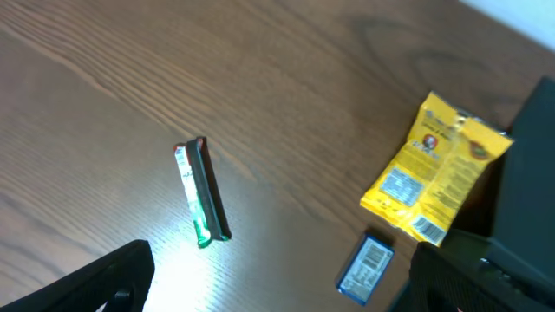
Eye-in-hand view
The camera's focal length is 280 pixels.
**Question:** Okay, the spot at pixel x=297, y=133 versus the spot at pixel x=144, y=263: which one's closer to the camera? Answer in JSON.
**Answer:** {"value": "spot at pixel x=144, y=263"}

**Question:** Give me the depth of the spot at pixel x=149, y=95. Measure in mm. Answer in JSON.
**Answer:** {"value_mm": 380}

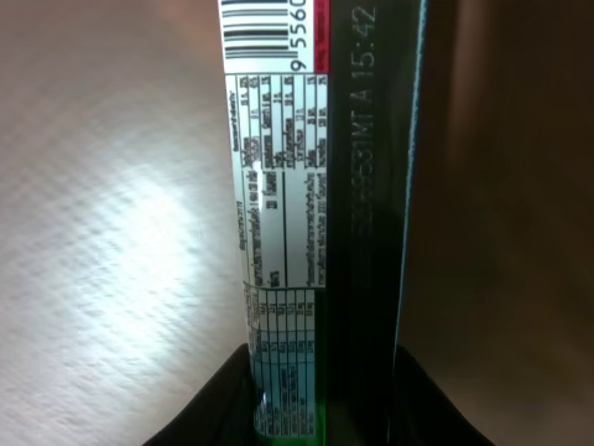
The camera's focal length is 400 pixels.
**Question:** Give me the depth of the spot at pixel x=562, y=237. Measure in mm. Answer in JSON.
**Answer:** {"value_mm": 101}

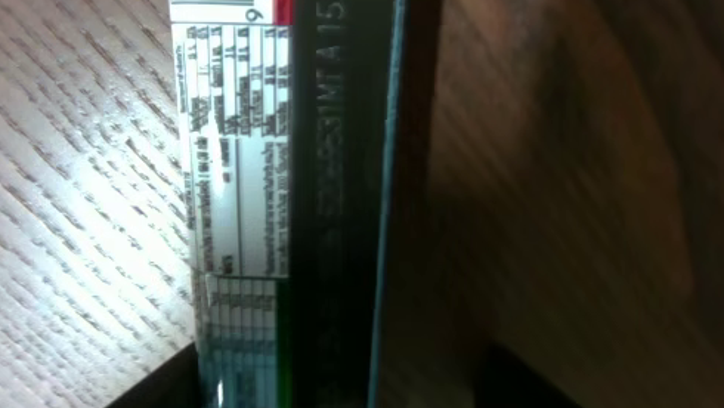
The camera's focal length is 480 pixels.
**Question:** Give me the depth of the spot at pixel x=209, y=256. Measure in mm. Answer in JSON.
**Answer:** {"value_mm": 68}

